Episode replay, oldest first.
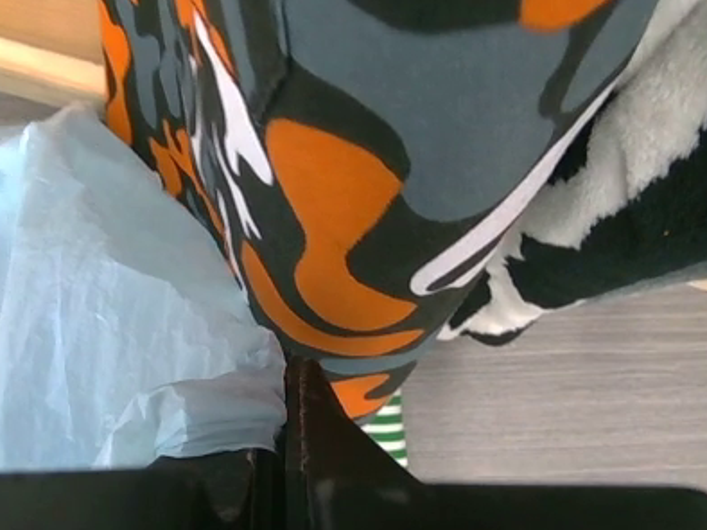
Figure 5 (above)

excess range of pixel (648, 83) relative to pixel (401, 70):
57 millimetres
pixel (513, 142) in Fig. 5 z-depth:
85 millimetres
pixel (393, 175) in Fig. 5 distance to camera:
88 millimetres
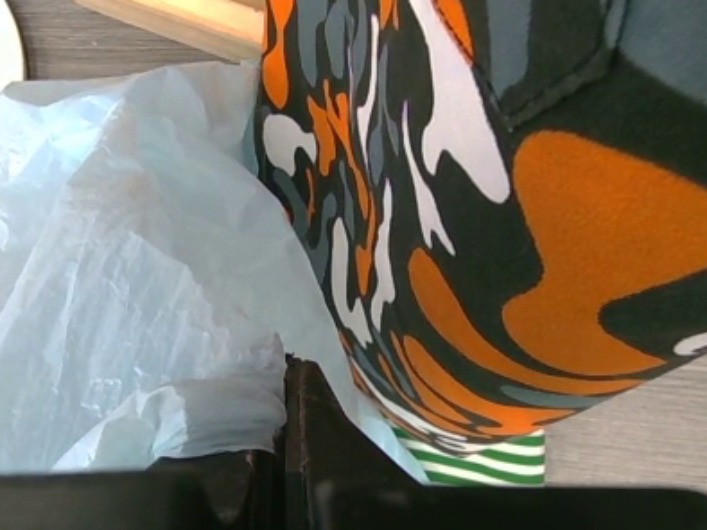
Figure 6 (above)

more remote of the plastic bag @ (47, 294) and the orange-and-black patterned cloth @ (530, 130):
the plastic bag
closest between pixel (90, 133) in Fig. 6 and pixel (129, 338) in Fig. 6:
pixel (129, 338) in Fig. 6
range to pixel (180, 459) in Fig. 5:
88 millimetres
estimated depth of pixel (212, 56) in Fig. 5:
129 millimetres
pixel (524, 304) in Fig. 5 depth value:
280 millimetres
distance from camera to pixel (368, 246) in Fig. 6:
190 millimetres
